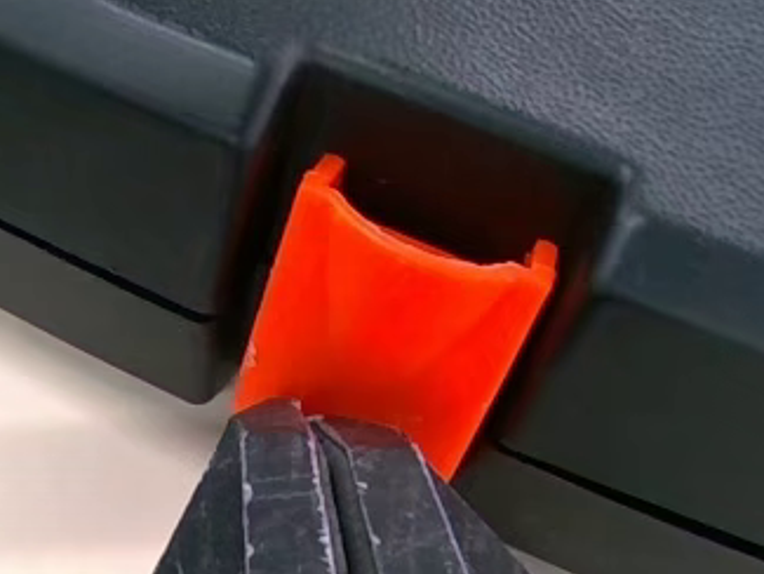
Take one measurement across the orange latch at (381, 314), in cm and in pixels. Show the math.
Actual span ≈ 2.7 cm
Edges: (271, 278), (512, 358)
Apparent span = √((512 − 271)² + (358 − 278)²) = 254 px
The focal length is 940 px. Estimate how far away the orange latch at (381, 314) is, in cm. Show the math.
Distance from the camera = focal length × actual span ÷ apparent span = 940 × 2.7 ÷ 254 = 10.0 cm
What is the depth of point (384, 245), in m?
0.092
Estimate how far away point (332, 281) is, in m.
0.097
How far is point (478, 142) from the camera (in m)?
0.092
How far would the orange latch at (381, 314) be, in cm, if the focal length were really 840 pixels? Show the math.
Distance from the camera = focal length × actual span ÷ apparent span = 840 × 2.7 ÷ 254 = 8.9 cm
